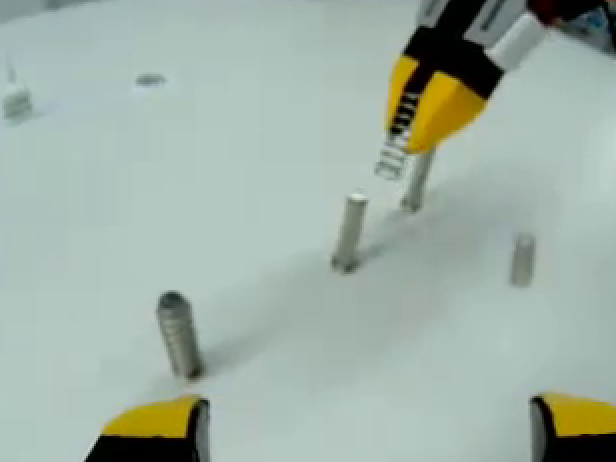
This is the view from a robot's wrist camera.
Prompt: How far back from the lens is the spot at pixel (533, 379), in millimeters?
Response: The camera is 219 mm from the spot at pixel (533, 379).

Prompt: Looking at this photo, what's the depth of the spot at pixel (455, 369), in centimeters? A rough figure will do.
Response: Around 23 cm.

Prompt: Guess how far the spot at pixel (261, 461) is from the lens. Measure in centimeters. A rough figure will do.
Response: Estimated at 18 cm.

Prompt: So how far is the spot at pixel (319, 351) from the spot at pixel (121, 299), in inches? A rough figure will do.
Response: ~5 in

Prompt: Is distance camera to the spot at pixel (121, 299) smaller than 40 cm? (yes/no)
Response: Yes

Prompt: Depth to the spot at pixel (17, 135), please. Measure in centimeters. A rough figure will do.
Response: Approximately 36 cm.

